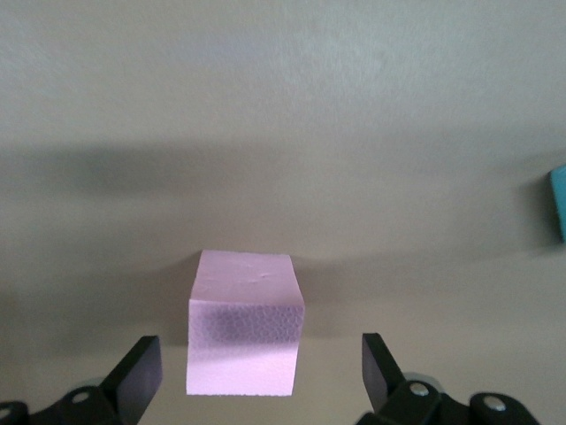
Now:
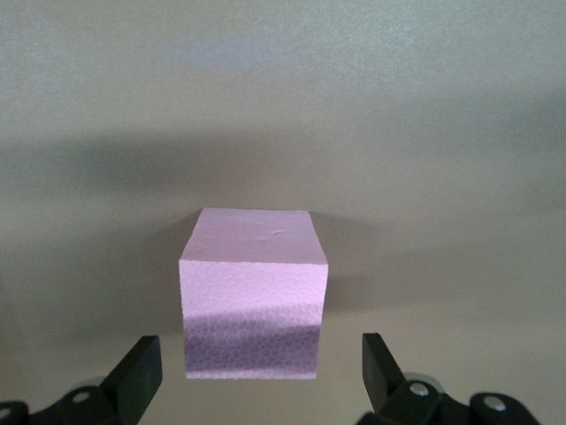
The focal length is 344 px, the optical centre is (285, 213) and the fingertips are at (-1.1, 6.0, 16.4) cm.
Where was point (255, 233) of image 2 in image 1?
[247, 275]
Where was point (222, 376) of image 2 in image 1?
[216, 392]
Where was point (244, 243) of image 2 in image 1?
[239, 284]
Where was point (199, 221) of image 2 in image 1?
[201, 263]
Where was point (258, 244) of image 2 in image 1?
[250, 286]
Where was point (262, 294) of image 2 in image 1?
[253, 328]
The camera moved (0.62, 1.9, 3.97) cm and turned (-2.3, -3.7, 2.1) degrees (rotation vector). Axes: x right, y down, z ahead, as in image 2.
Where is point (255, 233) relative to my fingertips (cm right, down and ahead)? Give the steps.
Same point in image 1: (247, 275)
Lens distortion: small
Corrected for the turn = (247, 275) rotated by (2.3, 3.7, -2.1) degrees = (272, 262)
Disparity in y = 262 − 233 = 29 px
Pixels from centre = 262 − 213 = 49 px
Depth = (focal length × move down − pixels from centre × move ahead) ÷ disparity = (344 × 1.9 − 49 × 3.97) ÷ 29 = (653.6 − 194.53) ÷ 29 = 459.07 ÷ 29 = 15.8 cm
Right of the camera = (x − centre x) × depth ÷ focal length = (255 − 285) × 15.8 ÷ 344 = -1.4 cm
Down from the camera = (y − centre y) × depth ÷ focal length = (233 − 213) × 15.8 ÷ 344 = 0.9 cm
From the fingertips = (right, down, depth) − fingertips = (-1.4, 0.9, 15.8) − (-1.1, 6.0, 16.4) = (-0.3, -5.1, -0.6) cm
Would the fingertips close on that exact spot? no
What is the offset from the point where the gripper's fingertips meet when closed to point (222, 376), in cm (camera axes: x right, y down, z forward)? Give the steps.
Same point in image 1: (216, 392)
Lens distortion: small
Corrected for the turn = (216, 392) rotated by (2.3, 3.7, -2.1) degrees = (246, 375)
Disparity in x = 246 − 222 = 24 px
Pixels from centre = 246 − 285 = -39 px
Depth = (focal length × move right − pixels from centre × move ahead) ÷ disparity = (344 × 0.62 − (-39) × 3.97) ÷ 24 = (213.28 − (-154.83)) ÷ 24 = 368.11 ÷ 24 = 15.3 cm
Right of the camera = (x − centre x) × depth ÷ focal length = (222 − 285) × 15.3 ÷ 344 = -2.8 cm
Down from the camera = (y − centre y) × depth ÷ focal length = (376 − 213) × 15.3 ÷ 344 = 7.2 cm
From the fingertips = (right, down, depth) − fingertips = (-2.8, 7.2, 15.3) − (-1.1, 6.0, 16.4) = (-1.7, 1.2, -1.1) cm
Would the fingertips close on that exact spot? maybe
